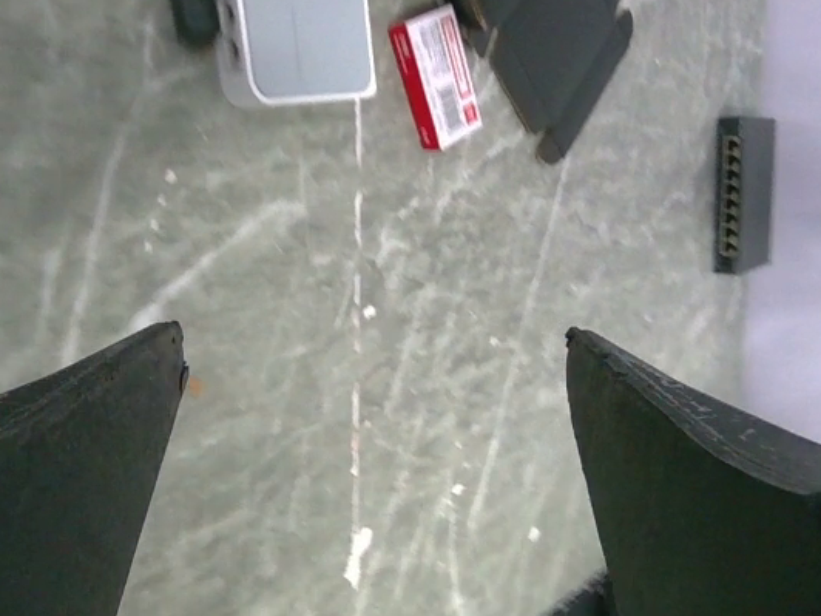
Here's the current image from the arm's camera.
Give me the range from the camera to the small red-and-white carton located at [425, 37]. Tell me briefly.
I'd say 344 millimeters.
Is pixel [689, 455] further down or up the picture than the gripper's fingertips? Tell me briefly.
Pixel [689, 455] is further down in the picture.
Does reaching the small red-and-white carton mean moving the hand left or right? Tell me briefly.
Should be right.
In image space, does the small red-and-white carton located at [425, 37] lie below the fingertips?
No.
